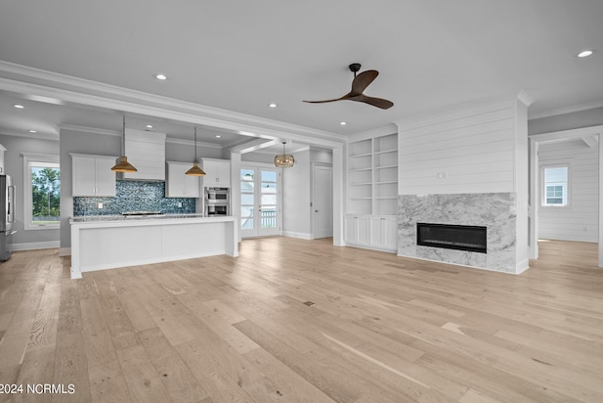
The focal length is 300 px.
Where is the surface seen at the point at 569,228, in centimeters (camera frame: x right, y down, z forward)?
(738, 74, 833)

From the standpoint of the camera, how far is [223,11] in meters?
2.57

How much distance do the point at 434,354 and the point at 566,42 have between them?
3.38 meters

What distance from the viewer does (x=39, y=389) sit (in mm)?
1813

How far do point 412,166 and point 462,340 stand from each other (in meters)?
3.99

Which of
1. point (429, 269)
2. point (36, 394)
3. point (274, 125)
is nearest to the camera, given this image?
point (36, 394)

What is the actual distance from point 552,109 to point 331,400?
619 cm

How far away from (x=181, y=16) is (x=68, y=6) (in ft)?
2.90

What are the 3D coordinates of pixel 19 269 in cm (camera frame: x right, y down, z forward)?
(-476, 114, 504)

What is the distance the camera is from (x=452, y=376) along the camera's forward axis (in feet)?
6.40

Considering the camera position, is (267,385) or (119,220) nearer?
(267,385)

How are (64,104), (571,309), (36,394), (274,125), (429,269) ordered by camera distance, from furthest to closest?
(274,125), (429,269), (64,104), (571,309), (36,394)

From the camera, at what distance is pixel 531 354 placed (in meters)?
2.23

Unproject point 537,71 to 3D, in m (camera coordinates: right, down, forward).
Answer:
(2.97, -1.63, 3.79)

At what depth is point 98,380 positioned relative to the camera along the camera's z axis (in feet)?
6.20

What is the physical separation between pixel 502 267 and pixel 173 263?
18.1 feet

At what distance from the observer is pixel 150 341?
7.94ft

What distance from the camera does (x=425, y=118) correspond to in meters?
5.64

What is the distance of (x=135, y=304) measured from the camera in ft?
10.8

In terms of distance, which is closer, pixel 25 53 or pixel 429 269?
pixel 25 53

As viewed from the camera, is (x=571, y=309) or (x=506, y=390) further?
(x=571, y=309)

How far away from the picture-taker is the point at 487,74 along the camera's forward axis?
388 cm

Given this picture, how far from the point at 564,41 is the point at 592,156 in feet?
22.9
